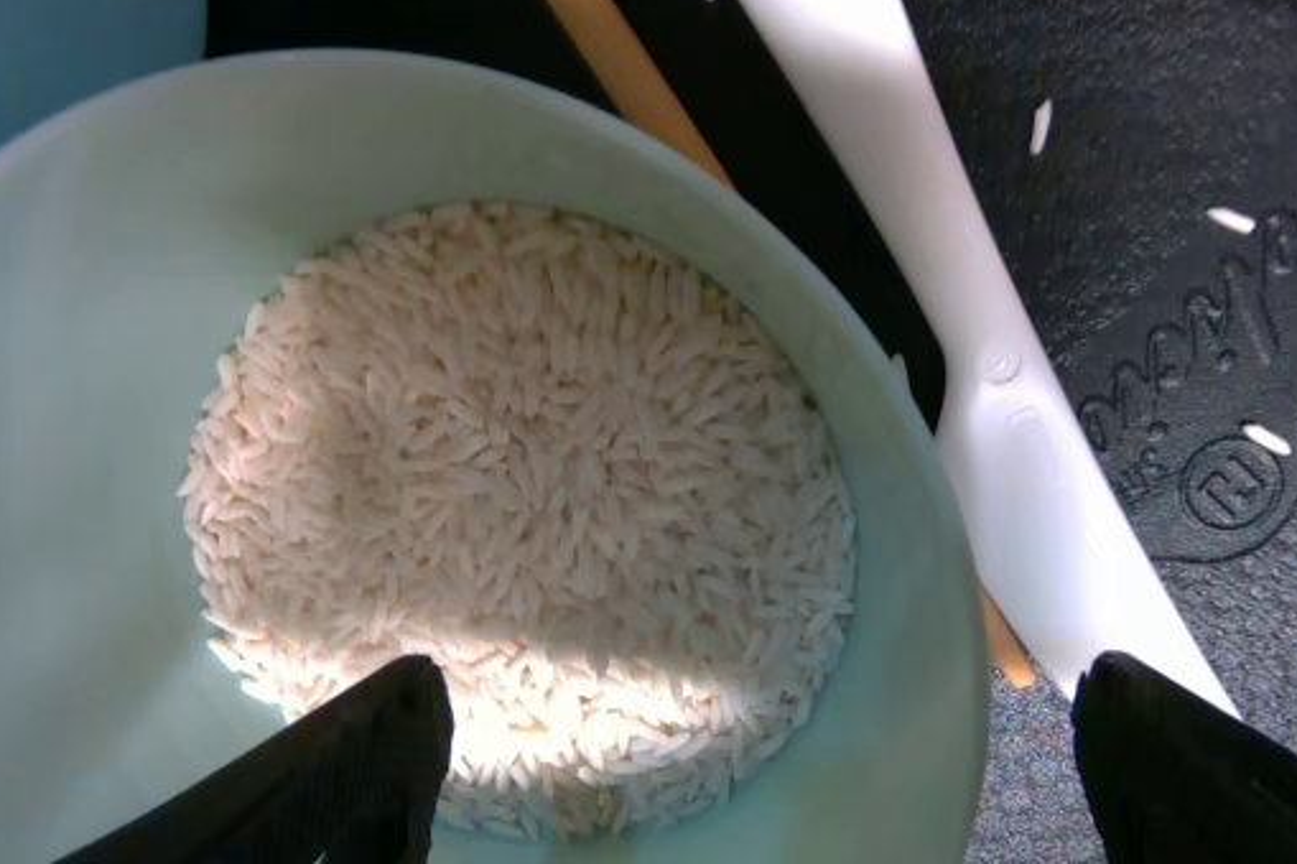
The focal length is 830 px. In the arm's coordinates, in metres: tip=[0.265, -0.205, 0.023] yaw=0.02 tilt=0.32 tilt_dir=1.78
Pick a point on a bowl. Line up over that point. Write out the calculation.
Bowl: pixel (133, 223)
Where the gripper would land: (765, 640)
Offset right in the picture ≈ -0.065 m
Offset up in the picture ≈ 0.052 m
Picture right, in the arm's axes = (cos(yaw), sin(yaw)) = (cos(0.02), sin(0.02)) = (1.000, 0.020)
Picture up, in the arm's axes = (-sin(yaw), cos(yaw)) = (-0.020, 1.000)
Move = offset right * picture right + offset up * picture up = -0.065 * (1.000, 0.020) + 0.052 * (-0.020, 1.000) = (-0.066, 0.051) m
Goal = tip + move = (0.265, -0.205) + (-0.066, 0.051) = (0.199, -0.154) m
Distance to move = sqrt((-0.066)^2 + 0.051^2) = 0.083 m
Lined up before the move (within 0.02 m)? 0.083 >= 0.02, so no
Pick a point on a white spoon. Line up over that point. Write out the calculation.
White spoon: pixel (1068, 574)
Where the gripper would land: (765, 640)
Offset right in the picture ≈ 0.042 m
Offset up in the picture ≈ 0.006 m
Picture right, in the arm's axes = (cos(yaw), sin(yaw)) = (cos(0.02), sin(0.02)) = (1.000, 0.020)
Picture up, in the arm's axes = (-sin(yaw), cos(yaw)) = (-0.020, 1.000)
Move = offset right * picture right + offset up * picture up = 0.042 * (1.000, 0.020) + 0.006 * (-0.020, 1.000) = (0.042, 0.007) m
Goal = tip + move = (0.265, -0.205) + (0.042, 0.007) = (0.307, -0.198) m
Distance to move = sqrt(0.042^2 + 0.007^2) = 0.043 m
Lined up before the move (within 0.02 m)? 0.043 >= 0.02, so no
